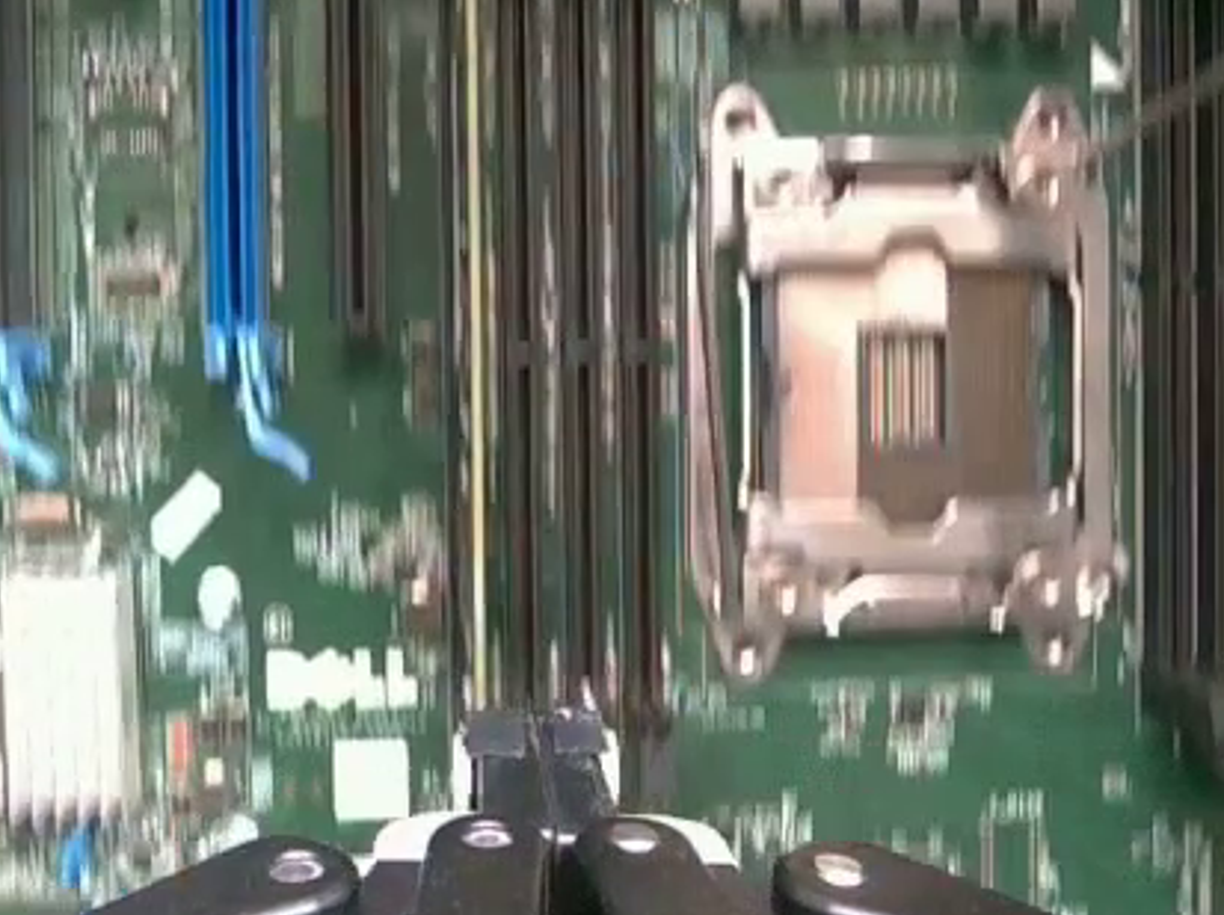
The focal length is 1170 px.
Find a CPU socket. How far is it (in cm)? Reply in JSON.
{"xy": [896, 472], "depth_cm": 20.3}
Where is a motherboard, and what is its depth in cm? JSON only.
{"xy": [481, 217], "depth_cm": 20.2}
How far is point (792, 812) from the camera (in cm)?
20.6
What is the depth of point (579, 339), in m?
0.20
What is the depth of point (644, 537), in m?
0.20
